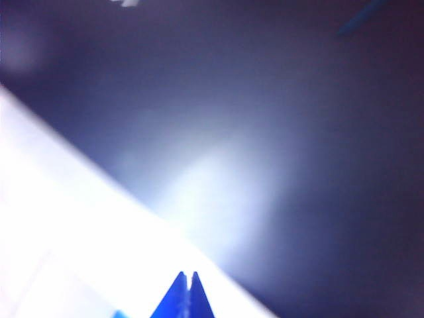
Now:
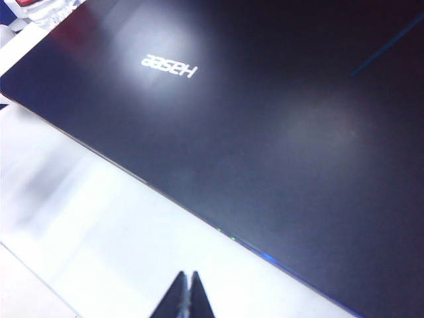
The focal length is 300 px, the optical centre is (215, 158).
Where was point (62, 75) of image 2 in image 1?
out of view
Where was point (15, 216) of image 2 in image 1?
out of view
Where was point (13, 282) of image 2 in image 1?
out of view
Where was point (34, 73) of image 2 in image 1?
out of view
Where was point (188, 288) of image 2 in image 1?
on the gripper
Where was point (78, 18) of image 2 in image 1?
out of view
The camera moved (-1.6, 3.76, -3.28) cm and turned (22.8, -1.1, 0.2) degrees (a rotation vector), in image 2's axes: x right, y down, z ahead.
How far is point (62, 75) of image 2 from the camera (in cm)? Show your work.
Match in image 1: out of view, so can't triangulate
Depth ≈ 22.6 cm
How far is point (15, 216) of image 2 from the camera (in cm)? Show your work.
Match in image 1: out of view, so can't triangulate
Depth ≈ 26.8 cm
